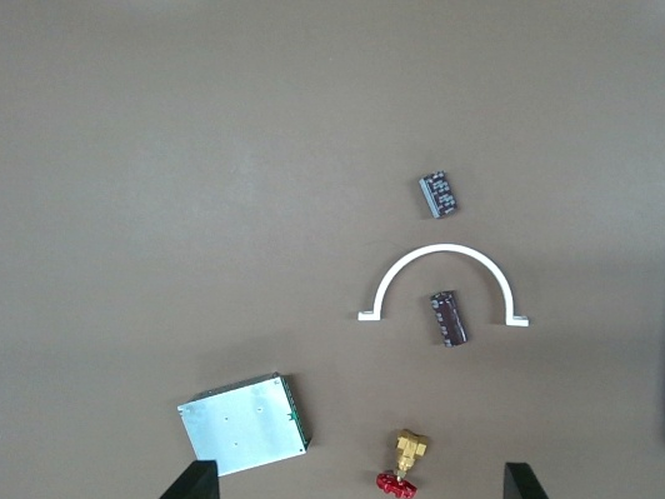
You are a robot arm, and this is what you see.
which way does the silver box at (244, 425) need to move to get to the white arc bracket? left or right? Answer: Right.
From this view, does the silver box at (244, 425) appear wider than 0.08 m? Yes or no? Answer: Yes.
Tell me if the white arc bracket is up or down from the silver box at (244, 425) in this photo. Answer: Up.
